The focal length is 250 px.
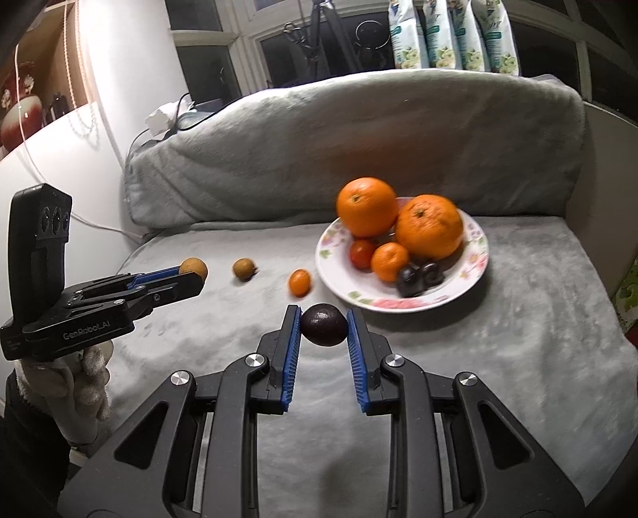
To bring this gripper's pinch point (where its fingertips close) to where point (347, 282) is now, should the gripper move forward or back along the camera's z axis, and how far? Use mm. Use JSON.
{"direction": "forward", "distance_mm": 101}

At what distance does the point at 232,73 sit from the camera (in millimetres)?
826

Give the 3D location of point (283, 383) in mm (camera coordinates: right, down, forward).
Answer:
(-12, 43, 71)

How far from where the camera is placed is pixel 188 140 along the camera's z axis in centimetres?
31.5

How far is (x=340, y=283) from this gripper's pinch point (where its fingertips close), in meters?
0.098

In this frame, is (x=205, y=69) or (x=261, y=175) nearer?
(x=261, y=175)

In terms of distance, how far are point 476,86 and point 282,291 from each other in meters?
0.327

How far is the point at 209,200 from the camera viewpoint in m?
0.385

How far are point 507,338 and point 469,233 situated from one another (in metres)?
0.120

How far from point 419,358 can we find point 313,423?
0.313 feet

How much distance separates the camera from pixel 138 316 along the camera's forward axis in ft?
0.365

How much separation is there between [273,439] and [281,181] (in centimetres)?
29.6

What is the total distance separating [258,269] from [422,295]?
0.658 feet

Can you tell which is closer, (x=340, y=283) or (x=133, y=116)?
(x=340, y=283)

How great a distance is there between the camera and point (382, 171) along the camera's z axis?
285 mm

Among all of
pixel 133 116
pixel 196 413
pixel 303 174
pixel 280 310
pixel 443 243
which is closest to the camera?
pixel 196 413

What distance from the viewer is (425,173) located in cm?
27.6

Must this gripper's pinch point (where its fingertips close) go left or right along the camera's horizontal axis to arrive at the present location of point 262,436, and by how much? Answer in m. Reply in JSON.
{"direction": "left", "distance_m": 0.045}

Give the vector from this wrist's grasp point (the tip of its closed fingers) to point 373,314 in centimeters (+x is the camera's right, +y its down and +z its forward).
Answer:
(4.7, 2.2, 8.8)

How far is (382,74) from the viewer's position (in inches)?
8.69

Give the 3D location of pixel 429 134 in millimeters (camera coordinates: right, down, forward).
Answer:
(126, -135, 242)

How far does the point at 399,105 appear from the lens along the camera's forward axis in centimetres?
23.0

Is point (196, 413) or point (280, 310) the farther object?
point (280, 310)

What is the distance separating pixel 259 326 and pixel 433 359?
0.166 m

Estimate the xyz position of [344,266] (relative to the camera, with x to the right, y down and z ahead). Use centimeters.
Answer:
(2.4, 1.6, 25.4)

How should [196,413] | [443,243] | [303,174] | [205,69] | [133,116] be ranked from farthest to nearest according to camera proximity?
[205,69] → [133,116] → [303,174] → [443,243] → [196,413]

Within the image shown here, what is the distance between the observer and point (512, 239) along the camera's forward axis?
23.1 centimetres
